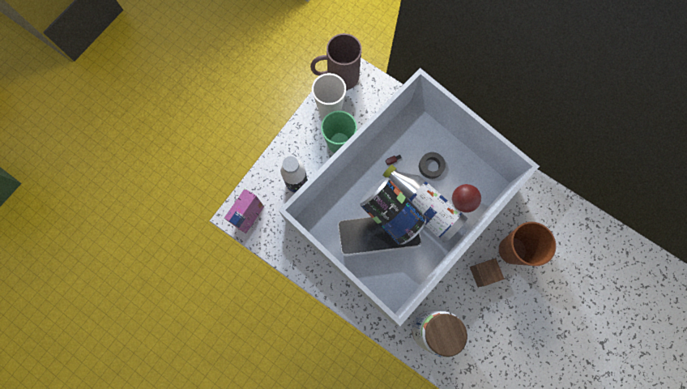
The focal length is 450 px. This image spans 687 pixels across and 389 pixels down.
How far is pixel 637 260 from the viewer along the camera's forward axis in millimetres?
933

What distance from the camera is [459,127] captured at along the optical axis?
3.105ft

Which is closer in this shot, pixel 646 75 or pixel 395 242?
pixel 395 242

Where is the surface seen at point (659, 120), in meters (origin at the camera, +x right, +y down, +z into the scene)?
(0.733, -0.172, 1.045)

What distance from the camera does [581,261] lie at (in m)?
0.932

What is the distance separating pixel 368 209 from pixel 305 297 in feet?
3.237

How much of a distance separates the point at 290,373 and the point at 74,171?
3.876 feet

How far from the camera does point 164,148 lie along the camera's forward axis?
185.4 centimetres

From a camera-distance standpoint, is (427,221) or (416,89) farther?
(416,89)

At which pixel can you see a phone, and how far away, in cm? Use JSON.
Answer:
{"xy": [369, 237], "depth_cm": 88.0}

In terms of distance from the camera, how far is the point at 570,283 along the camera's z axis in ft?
3.021

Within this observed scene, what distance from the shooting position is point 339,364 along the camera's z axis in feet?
5.447

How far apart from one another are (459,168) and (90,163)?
5.082 ft

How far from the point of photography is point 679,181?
3.853 ft

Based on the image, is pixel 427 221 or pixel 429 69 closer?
pixel 427 221

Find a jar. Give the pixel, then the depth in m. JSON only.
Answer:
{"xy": [440, 333], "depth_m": 0.761}

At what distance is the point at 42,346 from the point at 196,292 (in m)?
0.586

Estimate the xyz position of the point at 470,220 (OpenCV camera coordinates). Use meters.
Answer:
(0.267, 0.055, 0.947)

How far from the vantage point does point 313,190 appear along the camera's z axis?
2.935ft

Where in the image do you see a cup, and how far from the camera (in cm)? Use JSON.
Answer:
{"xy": [528, 245], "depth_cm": 91.9}
